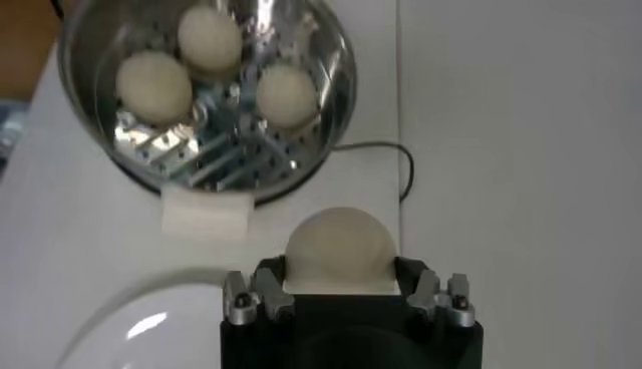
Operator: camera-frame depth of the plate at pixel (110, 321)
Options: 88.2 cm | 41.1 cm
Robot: 41.1 cm
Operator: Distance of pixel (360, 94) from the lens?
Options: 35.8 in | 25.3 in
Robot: 25.3 in
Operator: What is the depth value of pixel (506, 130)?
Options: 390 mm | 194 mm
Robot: 390 mm
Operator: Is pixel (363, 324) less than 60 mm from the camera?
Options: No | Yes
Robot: No
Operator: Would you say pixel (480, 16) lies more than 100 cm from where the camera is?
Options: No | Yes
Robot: No
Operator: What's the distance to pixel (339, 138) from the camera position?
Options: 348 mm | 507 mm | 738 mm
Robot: 348 mm
